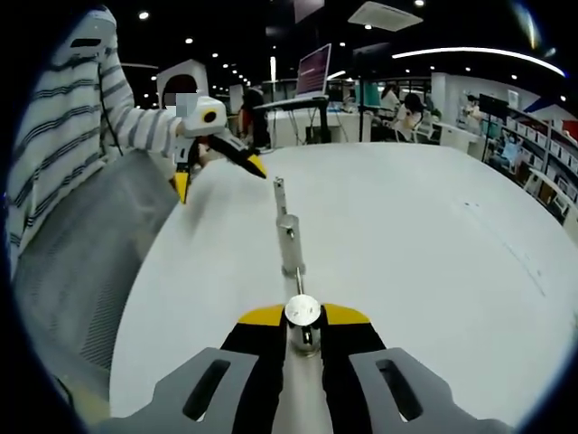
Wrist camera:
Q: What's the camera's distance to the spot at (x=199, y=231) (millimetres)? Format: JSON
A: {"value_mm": 265}
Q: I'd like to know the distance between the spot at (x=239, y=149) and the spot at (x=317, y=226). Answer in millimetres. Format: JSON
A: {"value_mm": 193}
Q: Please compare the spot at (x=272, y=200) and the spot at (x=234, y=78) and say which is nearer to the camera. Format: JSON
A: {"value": "spot at (x=272, y=200)"}
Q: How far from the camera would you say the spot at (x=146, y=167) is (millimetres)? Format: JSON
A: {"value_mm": 301}
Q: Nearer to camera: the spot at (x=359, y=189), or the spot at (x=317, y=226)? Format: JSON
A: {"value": "spot at (x=317, y=226)"}
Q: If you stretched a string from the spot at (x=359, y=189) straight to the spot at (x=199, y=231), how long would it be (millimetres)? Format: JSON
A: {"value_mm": 285}
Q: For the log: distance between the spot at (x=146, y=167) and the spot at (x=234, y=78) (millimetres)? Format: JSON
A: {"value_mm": 5718}
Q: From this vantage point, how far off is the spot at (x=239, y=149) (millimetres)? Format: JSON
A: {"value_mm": 311}
